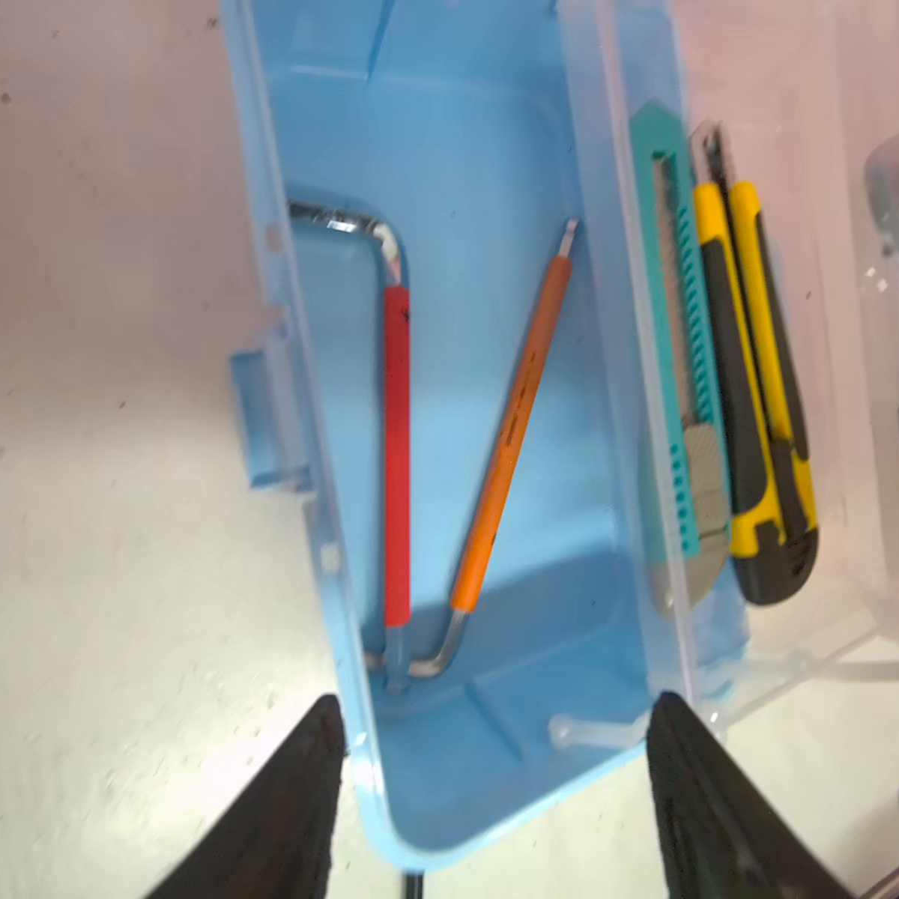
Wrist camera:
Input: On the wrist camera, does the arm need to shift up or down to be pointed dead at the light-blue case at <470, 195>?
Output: up
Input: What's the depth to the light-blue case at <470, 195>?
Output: about 0.228m
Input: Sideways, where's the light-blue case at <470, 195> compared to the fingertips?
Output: 0.007m left
